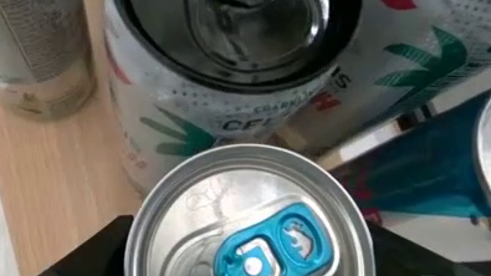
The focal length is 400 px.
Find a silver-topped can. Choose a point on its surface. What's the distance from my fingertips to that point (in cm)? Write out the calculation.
Where the fingertips would meet: pixel (236, 240), depth ≈ 10.9 cm
Silver-topped can: pixel (249, 267), depth ≈ 8.3 cm
Forward = object depth - fingertip depth = 8.3 - 10.9 = -2.6 cm
Right of the fingertips ≈ 0.0 cm
Down from the fingertips ≈ 0.1 cm
Total distance = √(forward² + right² + down²) = √((-2.6)² + 0.0² + 0.1²) = 2.6 cm
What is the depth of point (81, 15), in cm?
16.0
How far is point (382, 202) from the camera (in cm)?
15.5
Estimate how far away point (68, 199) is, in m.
0.218
